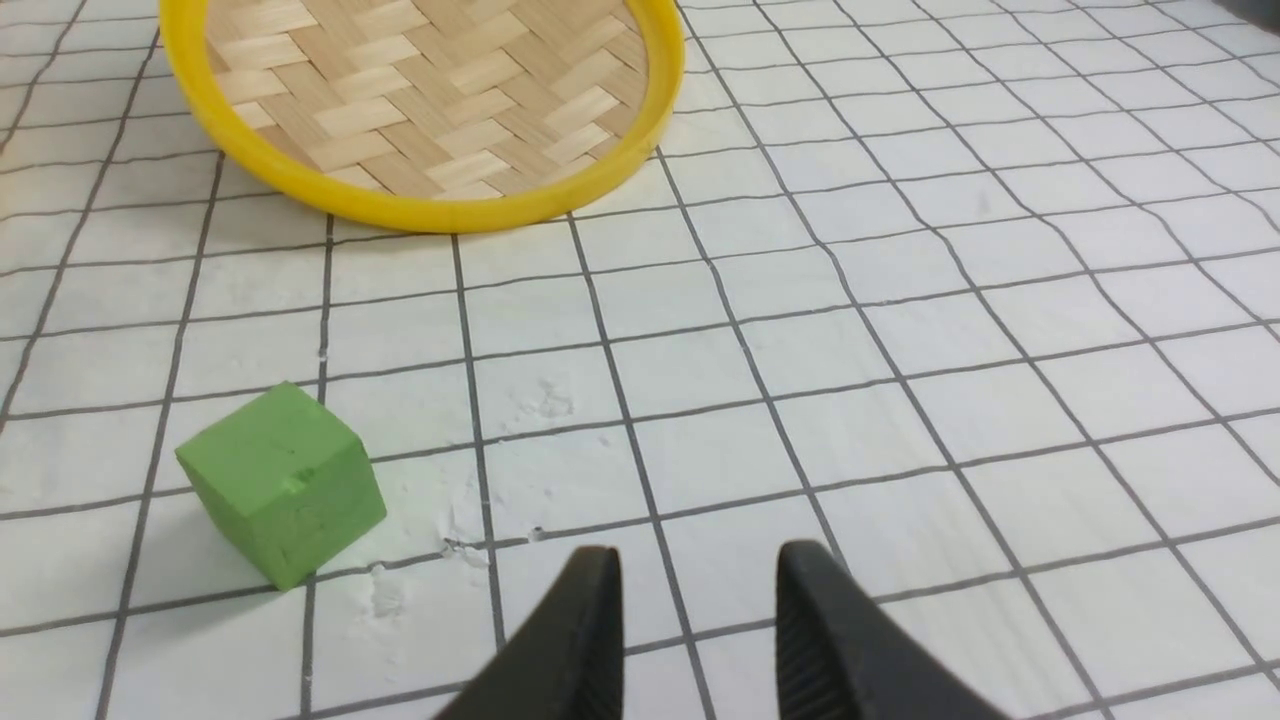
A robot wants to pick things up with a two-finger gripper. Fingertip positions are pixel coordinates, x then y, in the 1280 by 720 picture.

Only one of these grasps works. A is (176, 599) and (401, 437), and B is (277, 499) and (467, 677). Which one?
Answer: A

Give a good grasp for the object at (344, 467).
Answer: [[198, 631], [372, 411]]

